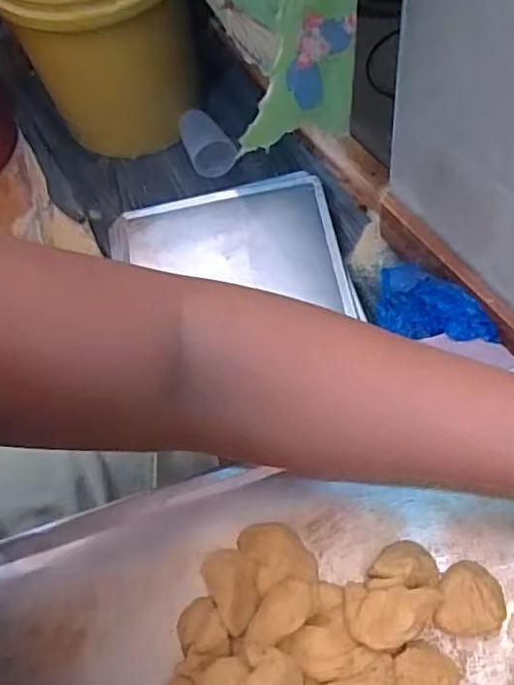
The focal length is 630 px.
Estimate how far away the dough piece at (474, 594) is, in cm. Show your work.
Opposite edges: (469, 560), (469, 637)
Physical size ≈ 4.1 cm
Size in the image = 637 - 560 = 77 px
Depth = focal length × physical size / size in the image = 630 × 4.1 / 77 = 33.5 cm
